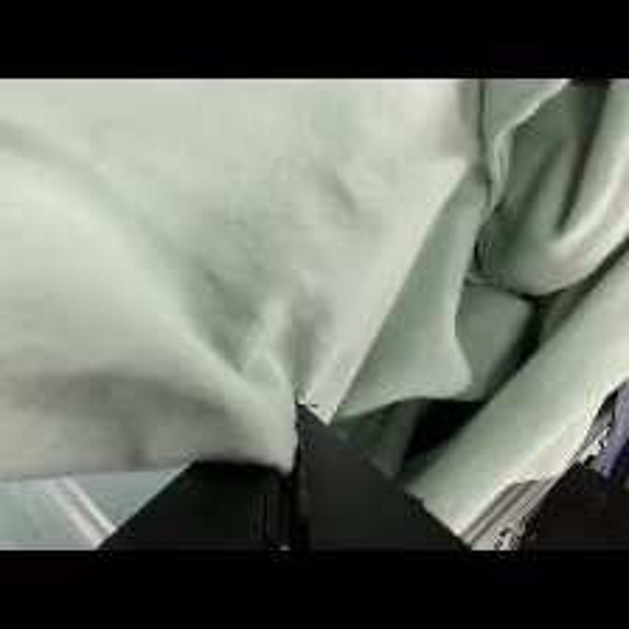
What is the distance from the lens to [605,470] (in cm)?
54.2

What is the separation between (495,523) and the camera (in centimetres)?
44.8

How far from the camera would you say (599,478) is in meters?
0.497

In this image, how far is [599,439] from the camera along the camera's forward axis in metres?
0.532

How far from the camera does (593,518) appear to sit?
47.3 centimetres

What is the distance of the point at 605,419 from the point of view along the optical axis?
530 mm

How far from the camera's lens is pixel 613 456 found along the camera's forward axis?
0.547 meters
